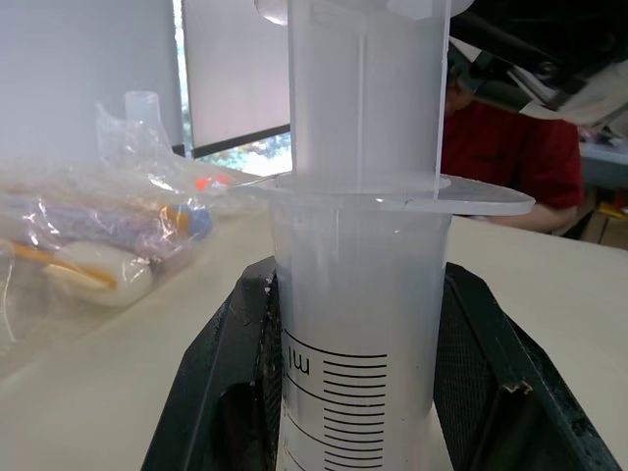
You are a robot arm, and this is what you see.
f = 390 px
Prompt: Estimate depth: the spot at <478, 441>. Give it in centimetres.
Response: 6.3 cm.

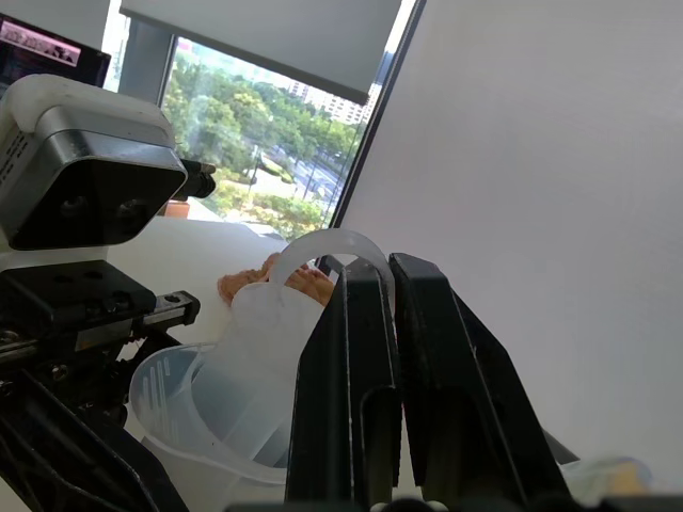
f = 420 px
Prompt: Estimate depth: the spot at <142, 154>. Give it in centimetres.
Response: 12.4 cm.

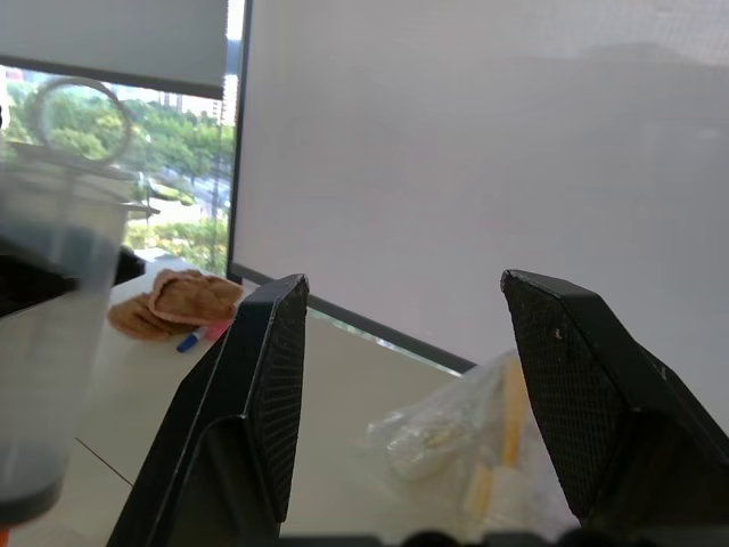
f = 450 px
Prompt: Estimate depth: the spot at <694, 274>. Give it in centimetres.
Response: 49.4 cm.

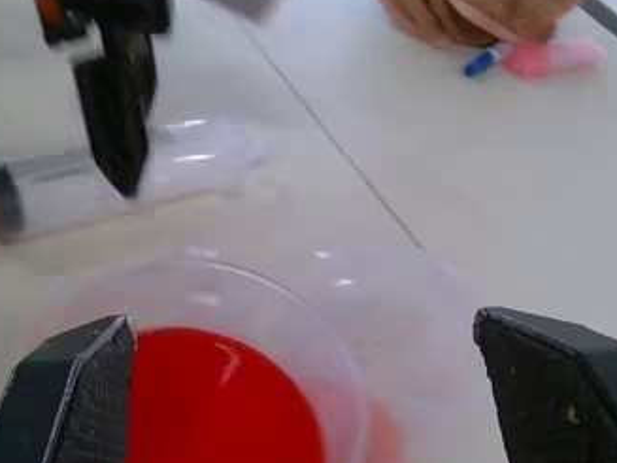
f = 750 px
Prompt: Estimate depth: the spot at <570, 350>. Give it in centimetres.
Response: 7.9 cm.

